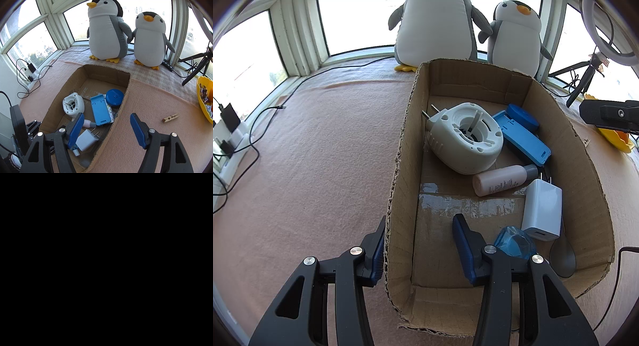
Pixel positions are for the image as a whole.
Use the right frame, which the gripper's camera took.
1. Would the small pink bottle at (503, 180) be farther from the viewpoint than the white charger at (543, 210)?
Yes
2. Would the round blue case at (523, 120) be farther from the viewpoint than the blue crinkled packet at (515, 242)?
Yes
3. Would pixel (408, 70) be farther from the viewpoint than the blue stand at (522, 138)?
Yes
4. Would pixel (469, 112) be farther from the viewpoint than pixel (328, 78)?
No
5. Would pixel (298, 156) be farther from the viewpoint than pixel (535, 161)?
Yes
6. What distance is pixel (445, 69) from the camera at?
~7.5 in
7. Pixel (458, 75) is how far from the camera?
~7.8 in
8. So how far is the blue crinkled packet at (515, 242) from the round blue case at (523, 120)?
~5.7 in
